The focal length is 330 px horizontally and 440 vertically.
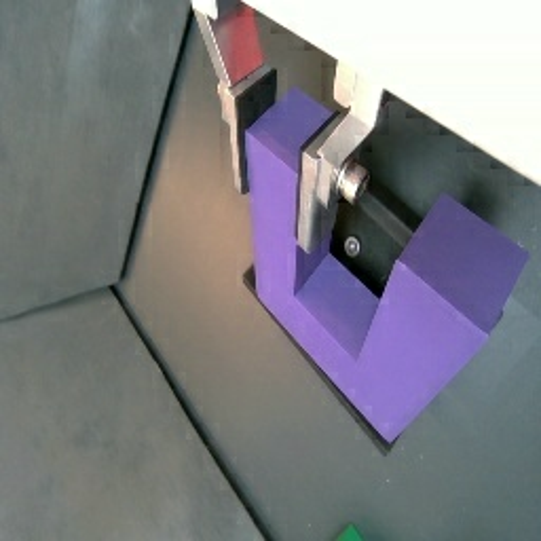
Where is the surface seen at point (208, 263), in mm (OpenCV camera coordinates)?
(-50, -5, 294)

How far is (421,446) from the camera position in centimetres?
20.8

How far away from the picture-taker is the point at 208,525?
288 millimetres

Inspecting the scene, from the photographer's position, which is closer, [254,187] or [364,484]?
[254,187]

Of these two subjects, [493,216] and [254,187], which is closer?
[254,187]

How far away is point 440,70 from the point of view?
64mm

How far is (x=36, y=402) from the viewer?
336 millimetres

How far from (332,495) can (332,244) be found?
144 mm

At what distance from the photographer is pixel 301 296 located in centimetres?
17.6

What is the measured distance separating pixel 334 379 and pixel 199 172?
0.585ft

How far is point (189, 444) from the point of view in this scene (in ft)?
1.026

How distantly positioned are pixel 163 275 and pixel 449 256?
0.276 meters

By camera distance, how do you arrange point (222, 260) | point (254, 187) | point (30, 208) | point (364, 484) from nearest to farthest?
point (254, 187) < point (364, 484) < point (222, 260) < point (30, 208)

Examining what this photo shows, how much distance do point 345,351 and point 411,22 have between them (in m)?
0.119

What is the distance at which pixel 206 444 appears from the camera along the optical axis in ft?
1.056

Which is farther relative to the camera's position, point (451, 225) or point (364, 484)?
point (364, 484)

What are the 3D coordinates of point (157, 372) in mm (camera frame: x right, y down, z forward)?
(-111, 80, 339)

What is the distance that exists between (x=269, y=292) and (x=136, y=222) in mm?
208

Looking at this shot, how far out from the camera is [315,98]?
0.222 meters

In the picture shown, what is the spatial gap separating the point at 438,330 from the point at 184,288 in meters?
0.247

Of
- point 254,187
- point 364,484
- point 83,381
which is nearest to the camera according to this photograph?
point 254,187

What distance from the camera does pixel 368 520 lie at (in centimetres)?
23.4

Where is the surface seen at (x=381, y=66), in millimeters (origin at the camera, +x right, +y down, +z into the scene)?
(26, -34, 73)
